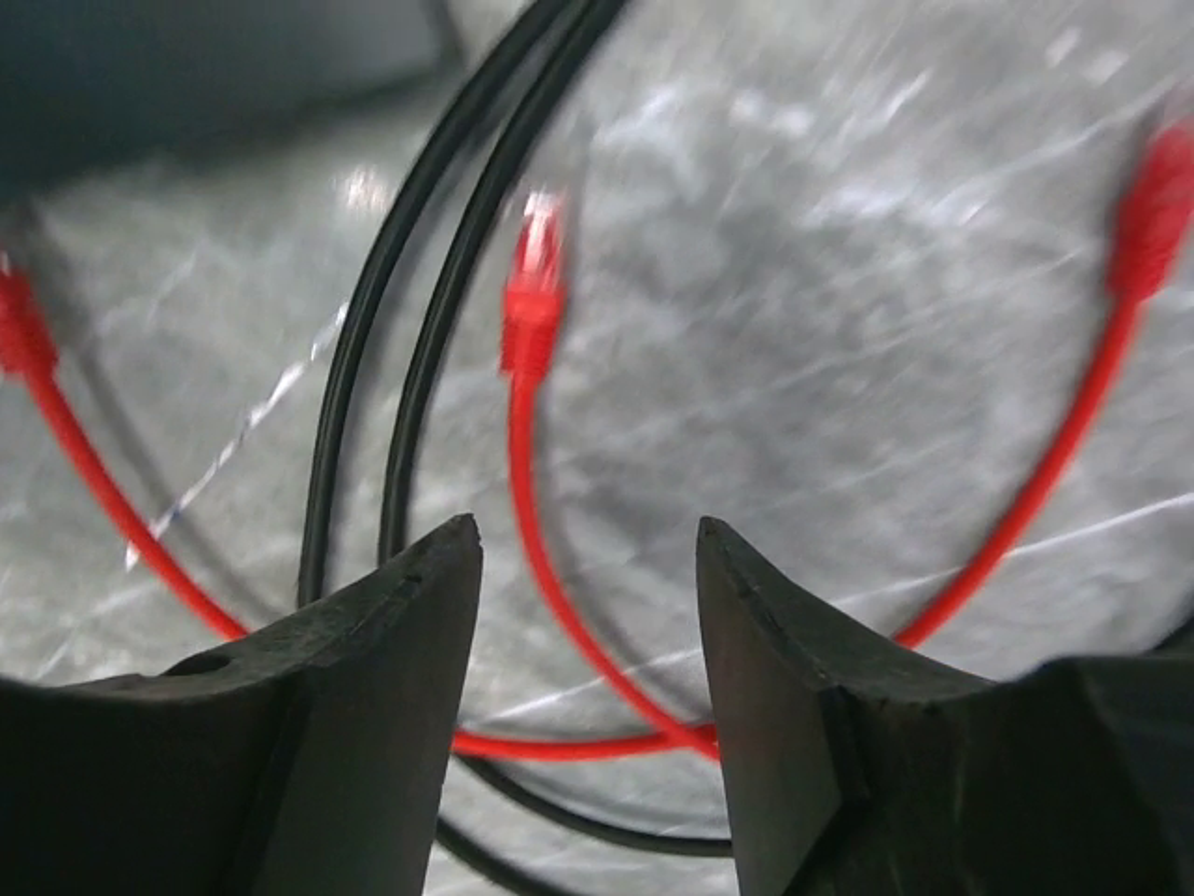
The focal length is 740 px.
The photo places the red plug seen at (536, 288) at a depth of 16.3 centimeters.
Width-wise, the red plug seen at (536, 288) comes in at 1.3 centimeters.
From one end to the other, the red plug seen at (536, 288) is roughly 4.2 centimeters.
